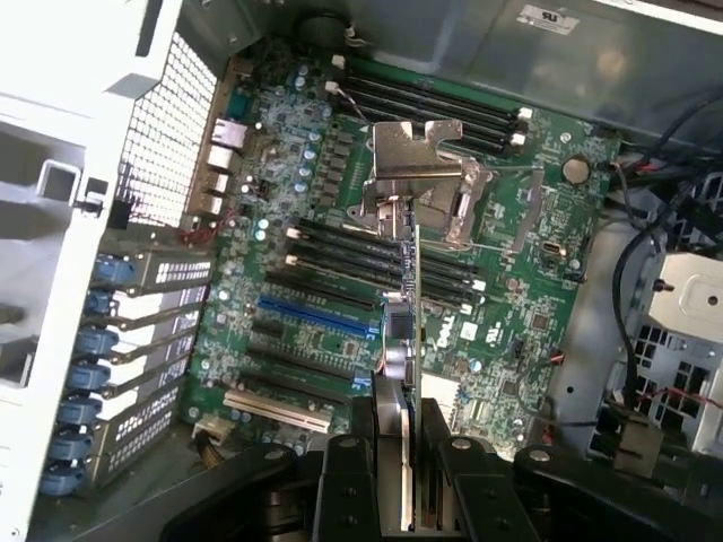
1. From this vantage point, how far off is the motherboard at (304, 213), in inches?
13.9 in
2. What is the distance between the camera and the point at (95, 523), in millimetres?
242 mm
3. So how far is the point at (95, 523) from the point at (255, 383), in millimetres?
141 mm
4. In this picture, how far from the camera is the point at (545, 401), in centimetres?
36.5 cm
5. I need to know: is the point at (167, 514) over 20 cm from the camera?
no
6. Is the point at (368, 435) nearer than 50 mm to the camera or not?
no
